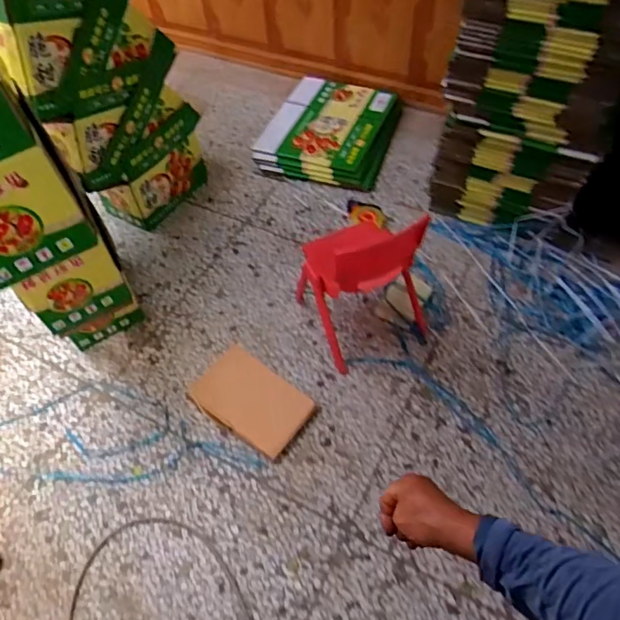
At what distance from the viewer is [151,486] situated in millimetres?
1366

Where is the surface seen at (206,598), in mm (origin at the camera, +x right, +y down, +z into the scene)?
(-250, 699, 1208)

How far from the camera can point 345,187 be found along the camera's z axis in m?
2.055

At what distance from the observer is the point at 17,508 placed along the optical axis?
53.12 inches

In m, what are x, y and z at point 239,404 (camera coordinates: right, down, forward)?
(-0.212, 0.281, 1.492)

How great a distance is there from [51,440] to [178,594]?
22.87 inches

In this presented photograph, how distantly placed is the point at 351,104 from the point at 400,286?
1.088 meters

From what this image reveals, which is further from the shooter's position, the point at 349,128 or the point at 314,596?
the point at 349,128

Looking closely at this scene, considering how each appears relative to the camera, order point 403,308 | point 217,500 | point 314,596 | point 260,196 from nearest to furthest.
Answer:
point 314,596 → point 217,500 → point 403,308 → point 260,196

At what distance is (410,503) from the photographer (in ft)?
1.841

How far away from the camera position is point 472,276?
5.746ft

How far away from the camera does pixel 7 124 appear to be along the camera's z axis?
0.942m

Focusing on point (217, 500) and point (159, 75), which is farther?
point (159, 75)

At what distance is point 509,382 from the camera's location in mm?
1506

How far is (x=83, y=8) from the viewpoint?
1384mm

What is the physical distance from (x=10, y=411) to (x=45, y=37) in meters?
1.062

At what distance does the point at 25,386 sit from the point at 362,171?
4.762 feet

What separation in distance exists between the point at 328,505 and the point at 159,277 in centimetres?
98.0

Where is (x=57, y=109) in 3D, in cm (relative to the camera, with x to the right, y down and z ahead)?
(-72.9, -57.9, 144.5)

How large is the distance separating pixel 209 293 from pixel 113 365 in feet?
1.296

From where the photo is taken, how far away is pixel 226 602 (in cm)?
120.2

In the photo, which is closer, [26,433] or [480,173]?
[26,433]

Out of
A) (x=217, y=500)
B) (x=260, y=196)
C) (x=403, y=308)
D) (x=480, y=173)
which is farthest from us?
(x=260, y=196)
